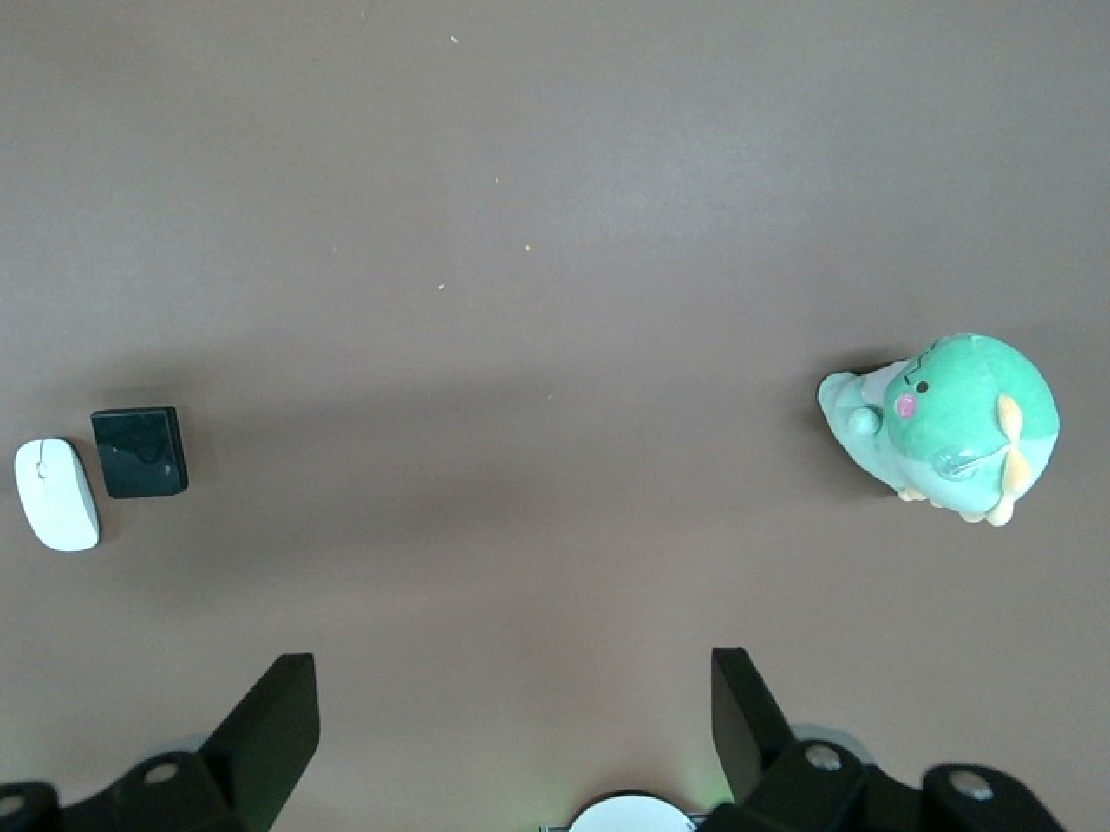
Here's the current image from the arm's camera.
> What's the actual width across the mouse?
Approx. 0.061 m
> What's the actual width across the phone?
Approx. 0.075 m
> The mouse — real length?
Approx. 0.113 m
